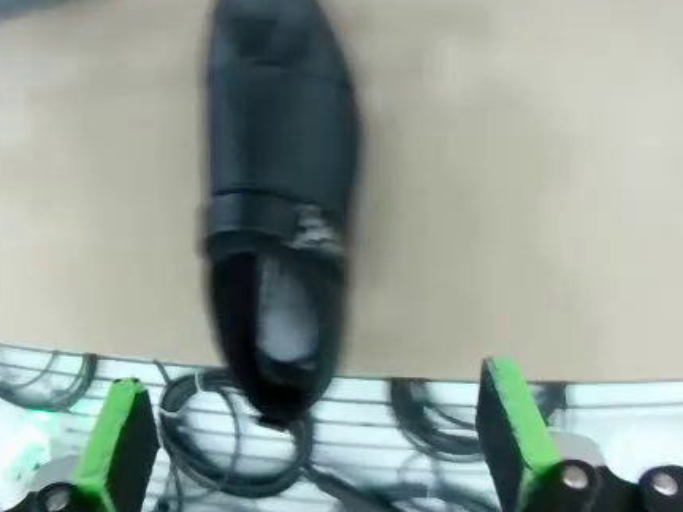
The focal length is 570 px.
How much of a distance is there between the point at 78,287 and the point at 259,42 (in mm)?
250

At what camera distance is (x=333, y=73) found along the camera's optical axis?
310 millimetres

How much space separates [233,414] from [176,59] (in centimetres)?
40.1

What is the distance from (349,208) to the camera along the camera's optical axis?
1.092 ft

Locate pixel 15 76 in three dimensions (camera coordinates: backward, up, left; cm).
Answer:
(-36.7, 13.5, 24.4)

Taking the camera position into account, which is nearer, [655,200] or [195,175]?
[655,200]

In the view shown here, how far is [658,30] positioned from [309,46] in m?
0.213

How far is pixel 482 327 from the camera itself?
37.9 cm

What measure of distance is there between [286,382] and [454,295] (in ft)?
0.421

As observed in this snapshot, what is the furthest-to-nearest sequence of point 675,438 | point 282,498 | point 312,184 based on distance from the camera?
1. point 282,498
2. point 675,438
3. point 312,184

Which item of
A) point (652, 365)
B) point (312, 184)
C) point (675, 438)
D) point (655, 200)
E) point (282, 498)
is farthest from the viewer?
point (282, 498)

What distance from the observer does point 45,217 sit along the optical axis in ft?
1.325

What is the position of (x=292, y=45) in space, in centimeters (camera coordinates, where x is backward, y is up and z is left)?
(-29.9, 11.6, 2.6)

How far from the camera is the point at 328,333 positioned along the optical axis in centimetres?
31.2

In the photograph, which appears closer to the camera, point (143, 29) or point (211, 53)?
point (211, 53)

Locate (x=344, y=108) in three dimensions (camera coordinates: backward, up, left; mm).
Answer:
(-317, 83, -2)

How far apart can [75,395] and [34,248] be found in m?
0.287

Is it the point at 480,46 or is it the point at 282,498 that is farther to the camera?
the point at 282,498

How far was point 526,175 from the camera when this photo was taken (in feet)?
1.115

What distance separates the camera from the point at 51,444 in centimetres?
67.1

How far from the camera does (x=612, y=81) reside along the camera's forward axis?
31.1 cm

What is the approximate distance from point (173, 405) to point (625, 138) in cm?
51.0

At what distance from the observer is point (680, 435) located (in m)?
0.533
